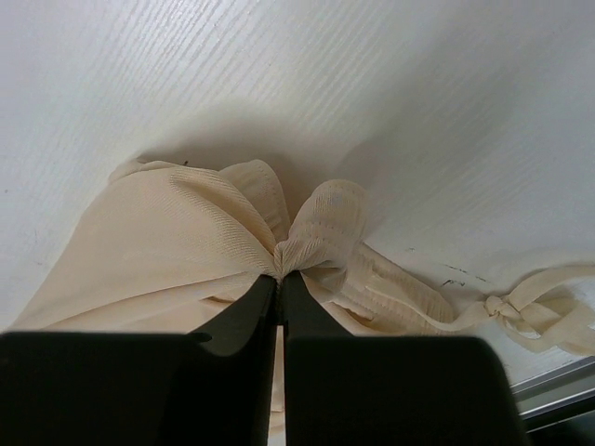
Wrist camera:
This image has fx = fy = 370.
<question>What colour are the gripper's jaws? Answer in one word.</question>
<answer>Black</answer>
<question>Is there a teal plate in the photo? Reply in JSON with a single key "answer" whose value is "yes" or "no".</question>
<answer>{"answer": "no"}</answer>
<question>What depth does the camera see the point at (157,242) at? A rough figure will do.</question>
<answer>18 cm</answer>
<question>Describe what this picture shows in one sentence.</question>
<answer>A dark gripper pinches a gathered piece of thin, pale fabric lying on a light surface, with a knotted strip of similar material off to the right.</answer>
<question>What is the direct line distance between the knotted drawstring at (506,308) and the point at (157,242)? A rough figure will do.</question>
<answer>21 cm</answer>
